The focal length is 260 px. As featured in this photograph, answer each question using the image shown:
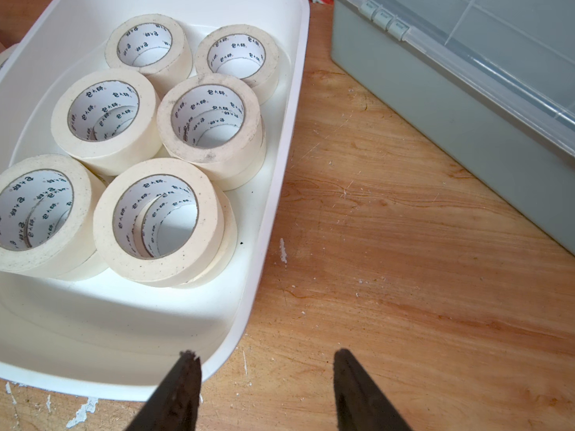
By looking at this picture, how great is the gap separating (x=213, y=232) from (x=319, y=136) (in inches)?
8.16

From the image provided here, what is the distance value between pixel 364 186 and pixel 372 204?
2.4 centimetres

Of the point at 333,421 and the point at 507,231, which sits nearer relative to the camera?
the point at 333,421

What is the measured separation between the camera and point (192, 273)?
0.780 feet

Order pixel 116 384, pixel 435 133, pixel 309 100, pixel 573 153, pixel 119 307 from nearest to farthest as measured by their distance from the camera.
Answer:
pixel 116 384 < pixel 573 153 < pixel 119 307 < pixel 435 133 < pixel 309 100

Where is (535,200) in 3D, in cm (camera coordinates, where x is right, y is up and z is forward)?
(26.3, 1.5, 30.7)

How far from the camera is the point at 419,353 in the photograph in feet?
0.924

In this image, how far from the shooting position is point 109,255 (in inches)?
8.65

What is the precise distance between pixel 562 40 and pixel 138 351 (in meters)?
0.434

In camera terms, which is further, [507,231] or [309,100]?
[309,100]

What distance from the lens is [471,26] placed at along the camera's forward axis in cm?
25.2

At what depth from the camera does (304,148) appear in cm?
36.0

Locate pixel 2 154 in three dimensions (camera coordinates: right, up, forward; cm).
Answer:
(-33.2, 6.6, 27.8)

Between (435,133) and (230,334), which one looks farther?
(435,133)

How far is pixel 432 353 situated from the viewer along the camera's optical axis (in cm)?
28.2

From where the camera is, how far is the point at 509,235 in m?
0.331

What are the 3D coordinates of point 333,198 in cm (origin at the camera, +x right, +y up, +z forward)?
(5.5, 2.0, 33.6)

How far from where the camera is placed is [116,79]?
0.292 m

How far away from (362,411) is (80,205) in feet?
0.914

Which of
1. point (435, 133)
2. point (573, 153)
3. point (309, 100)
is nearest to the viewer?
point (573, 153)

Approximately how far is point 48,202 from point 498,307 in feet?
1.659

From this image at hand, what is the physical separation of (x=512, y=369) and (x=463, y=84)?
0.265 m

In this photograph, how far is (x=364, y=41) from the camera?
1.082 ft
